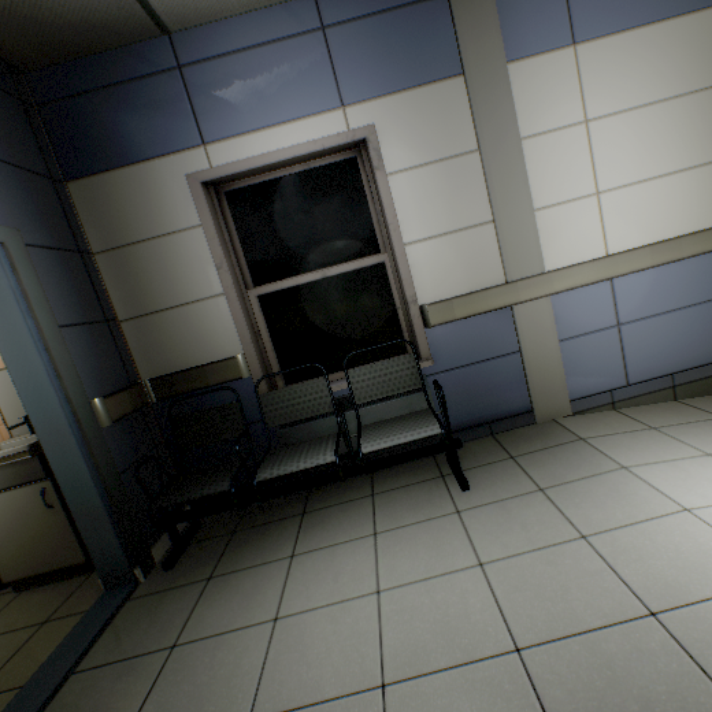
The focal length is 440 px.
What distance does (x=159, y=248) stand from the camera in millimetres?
3287

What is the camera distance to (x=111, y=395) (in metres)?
2.95

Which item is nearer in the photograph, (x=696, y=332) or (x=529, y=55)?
(x=529, y=55)

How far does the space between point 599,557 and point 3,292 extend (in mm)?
3243

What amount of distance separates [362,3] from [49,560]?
4.28m

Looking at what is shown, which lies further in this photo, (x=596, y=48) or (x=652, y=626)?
(x=596, y=48)

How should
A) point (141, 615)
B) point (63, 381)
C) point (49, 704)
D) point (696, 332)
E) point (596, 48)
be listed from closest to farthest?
point (49, 704) < point (141, 615) < point (63, 381) < point (596, 48) < point (696, 332)

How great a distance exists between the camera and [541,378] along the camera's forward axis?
3342mm

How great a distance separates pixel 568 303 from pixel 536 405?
832 millimetres

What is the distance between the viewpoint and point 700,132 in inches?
122

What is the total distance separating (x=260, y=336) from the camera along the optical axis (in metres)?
3.46

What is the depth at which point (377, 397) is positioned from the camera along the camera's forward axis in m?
3.17

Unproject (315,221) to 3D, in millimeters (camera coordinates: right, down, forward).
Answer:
(-294, -1017, 3410)

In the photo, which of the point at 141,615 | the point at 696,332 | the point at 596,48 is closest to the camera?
the point at 141,615

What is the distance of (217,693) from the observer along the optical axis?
5.64 ft

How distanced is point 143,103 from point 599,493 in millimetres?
3789

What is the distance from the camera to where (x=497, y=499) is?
2.50 metres

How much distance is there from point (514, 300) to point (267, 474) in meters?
2.14

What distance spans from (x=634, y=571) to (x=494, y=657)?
0.69 metres

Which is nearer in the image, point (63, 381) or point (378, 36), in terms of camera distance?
point (63, 381)

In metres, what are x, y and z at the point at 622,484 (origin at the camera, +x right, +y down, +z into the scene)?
(1.46, 0.70, 2.28)

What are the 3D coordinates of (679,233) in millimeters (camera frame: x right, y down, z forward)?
(2449, -917, 3198)

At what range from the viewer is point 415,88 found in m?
3.10
